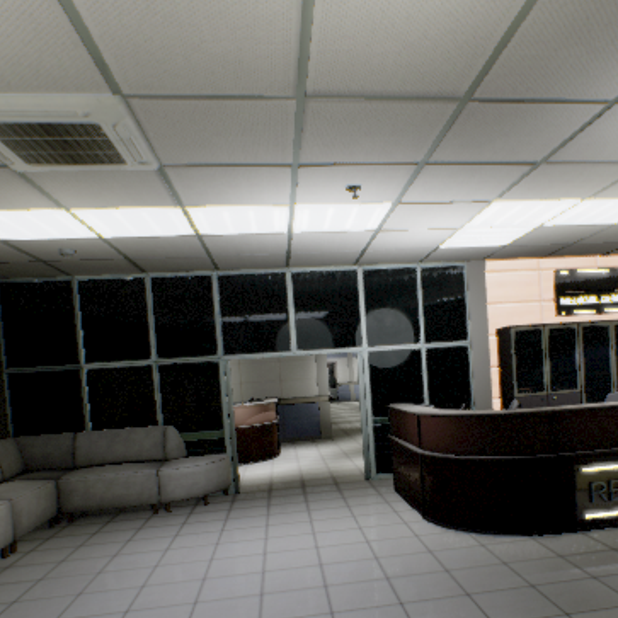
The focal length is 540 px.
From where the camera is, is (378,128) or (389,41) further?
(378,128)

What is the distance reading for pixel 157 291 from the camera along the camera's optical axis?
8287mm

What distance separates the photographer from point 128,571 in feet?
16.0

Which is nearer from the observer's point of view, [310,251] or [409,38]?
[409,38]

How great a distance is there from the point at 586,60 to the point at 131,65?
2.40 metres

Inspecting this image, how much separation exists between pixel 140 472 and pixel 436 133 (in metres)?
5.50

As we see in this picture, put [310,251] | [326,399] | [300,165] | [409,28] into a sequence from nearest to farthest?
[409,28]
[300,165]
[310,251]
[326,399]

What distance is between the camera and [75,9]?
270 centimetres

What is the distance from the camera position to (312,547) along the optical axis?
5.03 metres

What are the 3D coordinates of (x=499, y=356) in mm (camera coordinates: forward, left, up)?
(8290, -3019, -780)

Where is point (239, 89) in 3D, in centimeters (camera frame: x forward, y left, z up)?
(334, 36, 118)

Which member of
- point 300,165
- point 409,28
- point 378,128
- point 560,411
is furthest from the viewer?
point 560,411

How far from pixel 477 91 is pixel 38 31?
228cm

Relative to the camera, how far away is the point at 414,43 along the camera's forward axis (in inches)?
116

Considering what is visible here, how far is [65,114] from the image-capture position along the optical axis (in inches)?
137

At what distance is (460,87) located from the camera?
3362 mm

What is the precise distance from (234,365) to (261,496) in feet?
22.1

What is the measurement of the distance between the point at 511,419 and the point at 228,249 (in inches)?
157

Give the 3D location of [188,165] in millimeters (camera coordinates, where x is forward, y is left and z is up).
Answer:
(4428, 869, 1014)

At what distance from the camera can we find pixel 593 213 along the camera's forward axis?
613 cm

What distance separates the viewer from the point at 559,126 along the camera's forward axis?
3907 millimetres

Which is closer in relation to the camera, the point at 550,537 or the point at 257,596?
the point at 257,596

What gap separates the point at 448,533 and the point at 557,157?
11.6 ft
